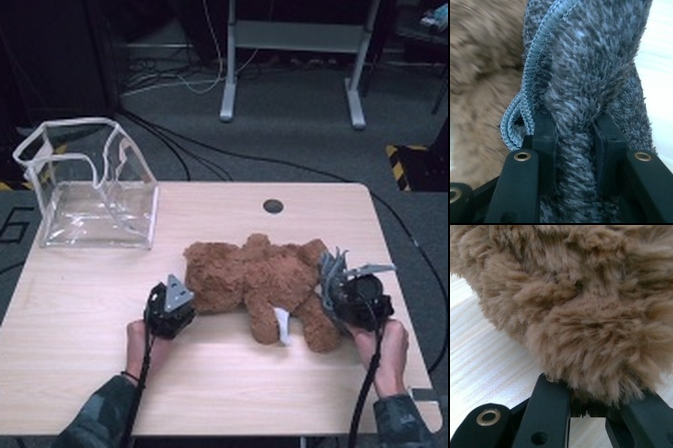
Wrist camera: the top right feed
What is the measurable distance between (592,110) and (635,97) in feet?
0.112

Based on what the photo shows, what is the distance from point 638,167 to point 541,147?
34 millimetres

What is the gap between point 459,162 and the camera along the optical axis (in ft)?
0.452

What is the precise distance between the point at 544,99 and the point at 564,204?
0.148 feet

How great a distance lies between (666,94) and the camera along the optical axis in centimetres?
18.1

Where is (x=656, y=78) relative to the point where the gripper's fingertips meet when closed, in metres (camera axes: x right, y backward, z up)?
(0.082, -0.073, 0.036)

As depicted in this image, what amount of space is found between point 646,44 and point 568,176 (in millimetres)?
168

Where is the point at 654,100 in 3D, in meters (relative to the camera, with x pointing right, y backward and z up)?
(0.080, -0.178, 0.009)

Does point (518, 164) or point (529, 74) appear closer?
point (518, 164)

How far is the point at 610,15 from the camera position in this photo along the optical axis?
7.6 centimetres

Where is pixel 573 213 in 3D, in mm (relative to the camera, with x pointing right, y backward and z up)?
(5, -82, -41)

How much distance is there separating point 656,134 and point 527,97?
0.123 m

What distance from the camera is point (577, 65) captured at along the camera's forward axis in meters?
0.079

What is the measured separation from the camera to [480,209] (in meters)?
0.063

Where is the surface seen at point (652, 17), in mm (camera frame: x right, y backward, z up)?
(94, -211, 97)

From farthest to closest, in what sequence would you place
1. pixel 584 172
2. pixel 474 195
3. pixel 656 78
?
pixel 656 78 > pixel 584 172 > pixel 474 195

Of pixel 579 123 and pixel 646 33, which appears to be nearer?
pixel 579 123

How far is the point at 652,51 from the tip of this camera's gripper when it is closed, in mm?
134

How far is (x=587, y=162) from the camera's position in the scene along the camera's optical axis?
84 mm

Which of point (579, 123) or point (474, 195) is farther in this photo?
point (579, 123)

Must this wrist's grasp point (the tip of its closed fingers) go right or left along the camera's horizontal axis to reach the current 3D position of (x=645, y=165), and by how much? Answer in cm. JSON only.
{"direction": "right", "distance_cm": 2.3}

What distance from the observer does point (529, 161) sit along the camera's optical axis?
2.67 inches

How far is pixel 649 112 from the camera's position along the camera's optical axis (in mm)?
174

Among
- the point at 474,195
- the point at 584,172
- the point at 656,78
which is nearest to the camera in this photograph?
the point at 474,195

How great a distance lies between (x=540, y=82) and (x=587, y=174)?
1.74 inches

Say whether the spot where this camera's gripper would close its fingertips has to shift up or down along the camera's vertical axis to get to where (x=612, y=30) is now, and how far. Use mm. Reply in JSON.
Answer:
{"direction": "up", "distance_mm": 37}

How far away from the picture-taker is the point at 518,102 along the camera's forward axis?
100 millimetres
